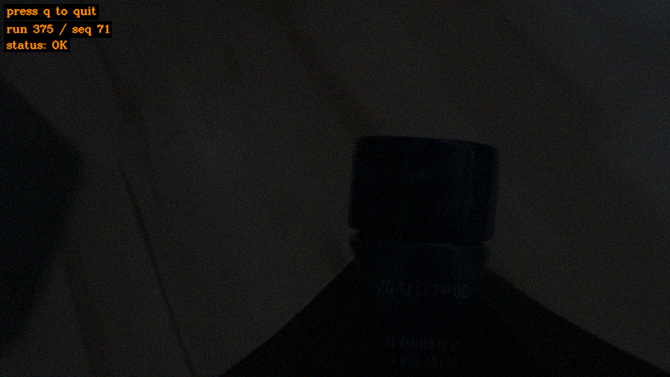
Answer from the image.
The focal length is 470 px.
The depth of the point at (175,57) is 0.30 meters.
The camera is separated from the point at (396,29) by 0.28 meters.
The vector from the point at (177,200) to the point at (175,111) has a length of 0.06 meters.
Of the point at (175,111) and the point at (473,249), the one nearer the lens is the point at (473,249).
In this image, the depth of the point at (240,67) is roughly 0.29 meters.
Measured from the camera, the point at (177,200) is 0.26 meters away.
